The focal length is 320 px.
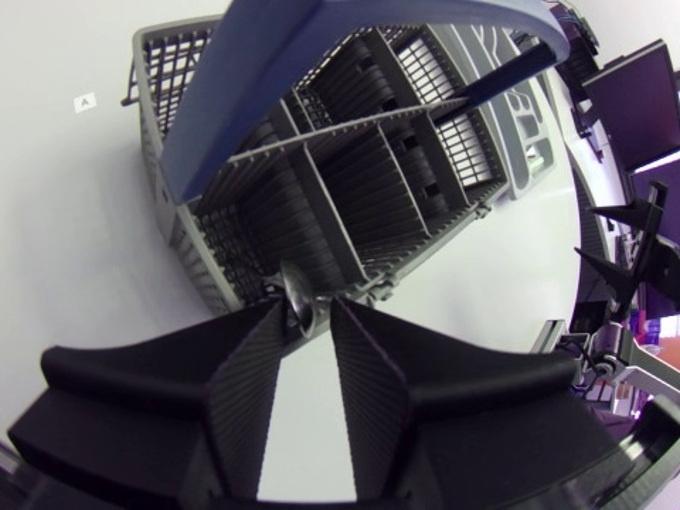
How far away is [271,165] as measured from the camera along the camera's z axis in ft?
0.464

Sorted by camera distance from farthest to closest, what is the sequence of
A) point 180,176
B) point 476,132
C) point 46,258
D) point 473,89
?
point 476,132
point 473,89
point 46,258
point 180,176

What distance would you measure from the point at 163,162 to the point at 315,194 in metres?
0.073

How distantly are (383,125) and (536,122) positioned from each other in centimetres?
51.2

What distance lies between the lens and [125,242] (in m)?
0.182

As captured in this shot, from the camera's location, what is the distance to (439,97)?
226 millimetres

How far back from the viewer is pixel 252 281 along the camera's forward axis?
0.715ft

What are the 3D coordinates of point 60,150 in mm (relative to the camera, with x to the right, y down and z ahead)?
(-199, -71, 156)

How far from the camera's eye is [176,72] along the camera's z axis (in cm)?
12.8

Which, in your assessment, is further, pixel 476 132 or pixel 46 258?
pixel 476 132

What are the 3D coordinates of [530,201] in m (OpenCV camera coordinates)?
(0.348, -0.089, 0.505)

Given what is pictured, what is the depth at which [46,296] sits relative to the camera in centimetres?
14.6

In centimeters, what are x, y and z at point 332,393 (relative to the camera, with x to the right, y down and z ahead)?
(-0.5, 11.7, 25.5)

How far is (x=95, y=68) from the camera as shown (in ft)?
0.553

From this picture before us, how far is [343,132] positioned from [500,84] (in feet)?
0.434

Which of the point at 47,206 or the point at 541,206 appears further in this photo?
the point at 541,206

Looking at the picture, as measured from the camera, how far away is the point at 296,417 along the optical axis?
23.6 centimetres

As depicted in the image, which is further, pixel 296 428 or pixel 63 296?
pixel 296 428

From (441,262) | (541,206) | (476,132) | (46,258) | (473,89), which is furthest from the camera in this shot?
(541,206)

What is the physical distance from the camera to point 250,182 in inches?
6.13

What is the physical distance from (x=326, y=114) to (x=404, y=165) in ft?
0.254

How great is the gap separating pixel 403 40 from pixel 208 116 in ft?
0.726
